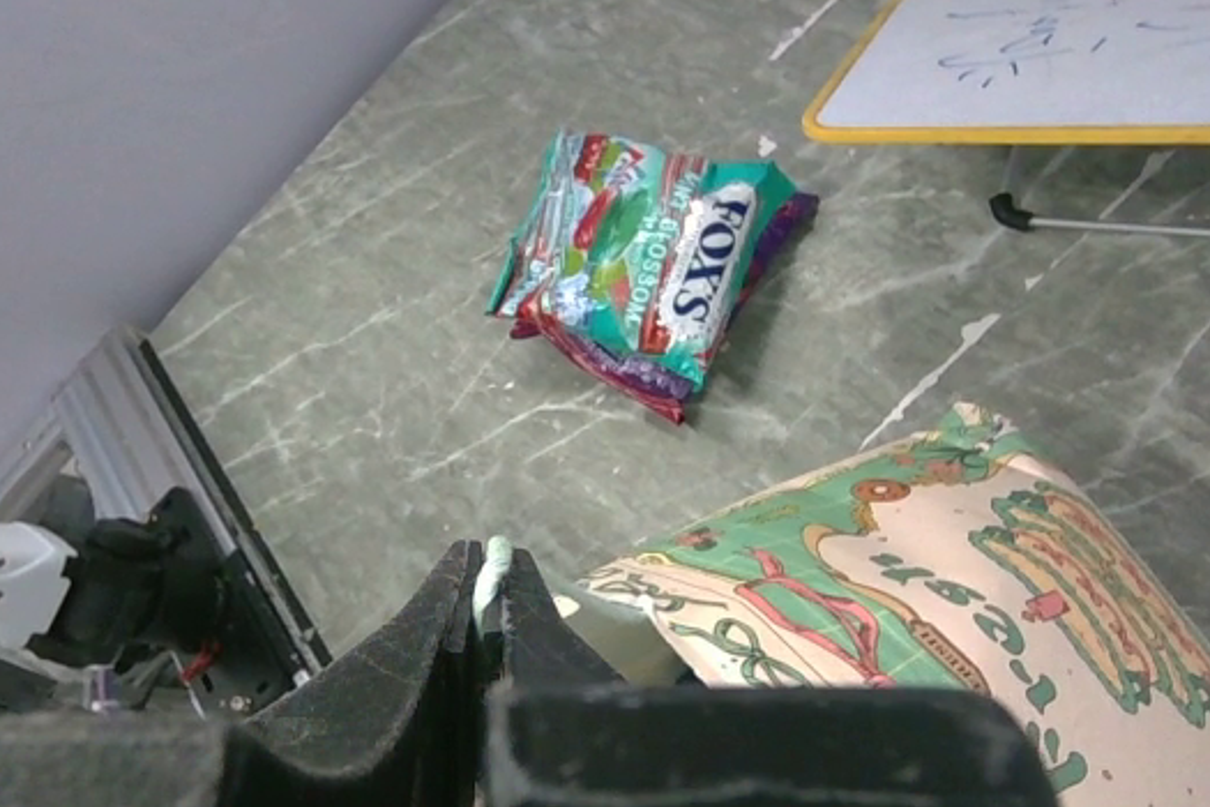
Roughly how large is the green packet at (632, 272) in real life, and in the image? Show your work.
Actual span: about 11.8 cm
Edge pixels: (606, 347), (676, 153)
Span in pixels = sqrt((676 - 606)^2 + (347 - 153)^2) = 206 px
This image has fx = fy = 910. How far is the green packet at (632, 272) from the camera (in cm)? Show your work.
Depth = focal length * actual span / span in pixels = 910 * 11.8 / 206 = 52.1 cm
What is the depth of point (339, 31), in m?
0.736
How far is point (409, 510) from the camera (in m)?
0.610
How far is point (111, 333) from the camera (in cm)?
80.2
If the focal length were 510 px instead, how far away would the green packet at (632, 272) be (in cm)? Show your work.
Depth = focal length * actual span / span in pixels = 510 * 11.8 / 206 = 29.2 cm
